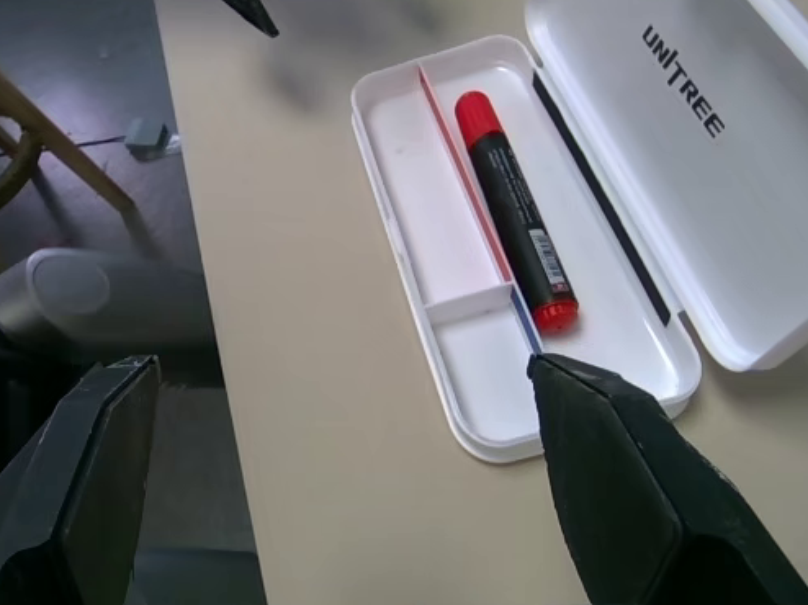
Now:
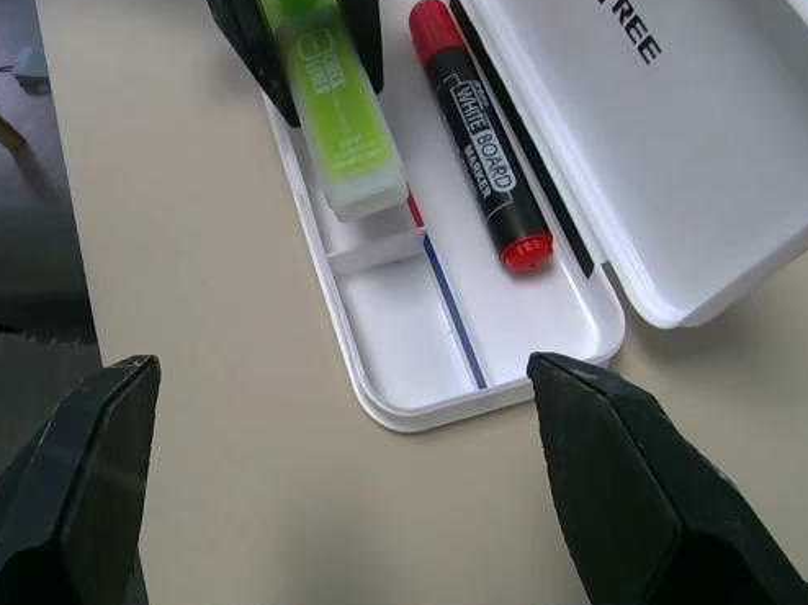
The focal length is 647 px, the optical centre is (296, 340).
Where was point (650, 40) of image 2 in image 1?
[714, 117]
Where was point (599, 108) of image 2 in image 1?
[671, 175]
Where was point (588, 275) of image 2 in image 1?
[665, 323]
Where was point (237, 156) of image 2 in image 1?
[344, 220]
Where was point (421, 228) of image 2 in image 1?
[508, 282]
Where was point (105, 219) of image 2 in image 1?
[230, 276]
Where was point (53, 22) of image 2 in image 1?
[185, 110]
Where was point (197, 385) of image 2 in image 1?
[309, 418]
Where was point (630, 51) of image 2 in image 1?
[697, 126]
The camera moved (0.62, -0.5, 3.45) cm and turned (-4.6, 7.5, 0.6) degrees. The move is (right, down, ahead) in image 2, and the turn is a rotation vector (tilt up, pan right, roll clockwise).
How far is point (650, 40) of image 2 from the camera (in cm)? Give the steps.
Same point in image 1: (714, 117)
Lens distortion: small
Corrected for the turn = (714, 117) rotated by (4.6, -7.5, -0.6) degrees = (611, 72)
Parallax in x = 611 - 650 = -39 px
Pixels from centre = 611 - 296 = 315 px
Depth = (focal length * move right - pixels from centre * move ahead) / parallax = (647 * 0.62 - 315 * 3.45) / (-39) = (401.14 - 1086.75) / (-39) = -685.61 / (-39) = 17.6 cm
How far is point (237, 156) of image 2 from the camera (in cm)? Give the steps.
Same point in image 1: (344, 220)
Lens distortion: small
Corrected for the turn = (344, 220) rotated by (4.6, -7.5, -0.6) degrees = (258, 165)
Parallax in x = 258 - 237 = 21 px
Pixels from centre = 258 - 296 = -38 px
Depth = (focal length * move right - pixels from centre * move ahead) / parallax = (647 * 0.62 - (-38) * 3.45) / 21 = (401.14 - (-131.1)) / 21 = 532.24 / 21 = 25.3 cm
